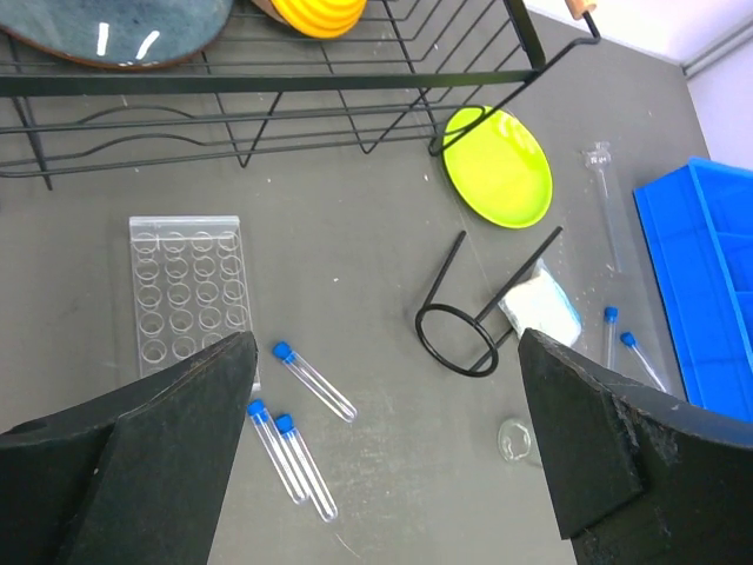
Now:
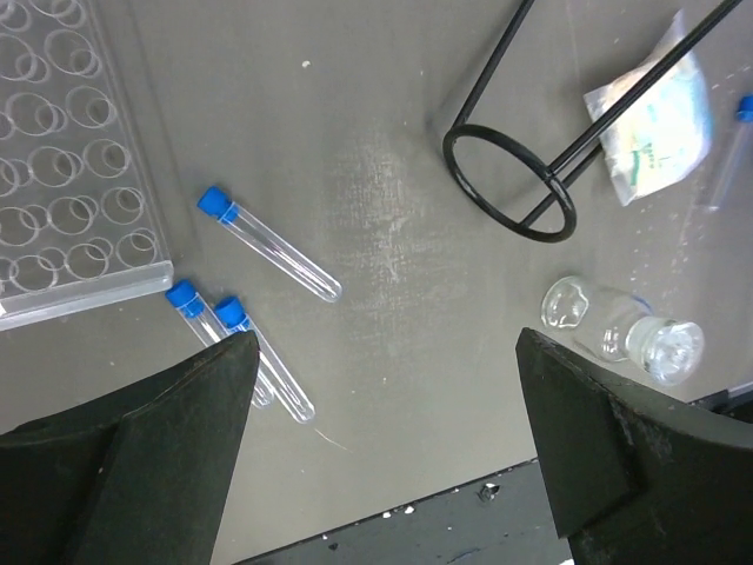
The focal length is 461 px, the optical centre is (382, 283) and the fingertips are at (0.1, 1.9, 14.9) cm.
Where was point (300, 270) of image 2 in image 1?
[330, 398]
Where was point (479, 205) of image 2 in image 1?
[441, 362]
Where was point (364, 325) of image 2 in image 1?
[371, 445]
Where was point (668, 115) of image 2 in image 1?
[546, 305]
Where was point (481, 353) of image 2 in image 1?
[458, 475]
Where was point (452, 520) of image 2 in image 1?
out of view
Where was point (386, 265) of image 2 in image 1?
[385, 401]
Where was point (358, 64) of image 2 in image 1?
[363, 280]
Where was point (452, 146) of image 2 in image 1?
[420, 322]
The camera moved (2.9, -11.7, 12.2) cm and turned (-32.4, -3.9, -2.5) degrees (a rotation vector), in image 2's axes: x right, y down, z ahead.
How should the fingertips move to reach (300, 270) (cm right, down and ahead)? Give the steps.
Same point in image 1: (330, 398)
Lens distortion: small
Corrected for the turn = (330, 398) rotated by (32.4, 3.9, 2.5) degrees = (362, 128)
Shift in y = 128 - 270 = -142 px
Pixels from centre = 128 - 283 = -155 px
Depth = (focal length × move down - pixels from centre × move ahead) / shift = (461 × (-11.7) - (-155) × 12.2) / (-142) = (-5393.7 - (-1891)) / (-142) = -3502.7 / (-142) = 24.7 cm
Right of the camera = (x - centre x) × depth / focal length = (300 - 382) × 24.7 / 461 = -4.4 cm
Down from the camera = (y - centre y) × depth / focal length = (270 - 283) × 24.7 / 461 = -0.7 cm
From the fingertips = (right, down, depth) - fingertips = (-4.4, -0.7, 24.7) - (0.1, 1.9, 14.9) = (-4.5, -2.6, 9.8) cm
Would closing now pinch that exact spot? no
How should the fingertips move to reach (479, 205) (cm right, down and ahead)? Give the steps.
Same point in image 1: (441, 362)
Lens distortion: small
Corrected for the turn = (441, 362) rotated by (32.4, 3.9, 2.5) degrees = (481, 93)
Shift in y = 93 - 205 = -112 px
Pixels from centre = 93 - 283 = -190 px
Depth = (focal length × move down - pixels from centre × move ahead) / shift = (461 × (-11.7) - (-190) × 12.2) / (-112) = (-5393.7 - (-2318)) / (-112) = -3075.7 / (-112) = 27.5 cm
Right of the camera = (x - centre x) × depth / focal length = (479 - 382) × 27.5 / 461 = 5.8 cm
Down from the camera = (y - centre y) × depth / focal length = (205 - 283) × 27.5 / 461 = -4.7 cm
From the fingertips = (right, down, depth) - fingertips = (5.8, -4.7, 27.5) - (0.1, 1.9, 14.9) = (5.7, -6.6, 12.6) cm
Would closing now pinch that exact spot? no
